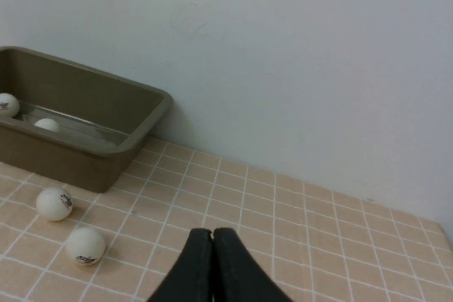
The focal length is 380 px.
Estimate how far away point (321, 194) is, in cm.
63.6
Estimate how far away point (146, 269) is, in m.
0.425
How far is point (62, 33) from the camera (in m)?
0.624
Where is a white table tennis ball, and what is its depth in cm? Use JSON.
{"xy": [84, 243], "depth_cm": 39.4}
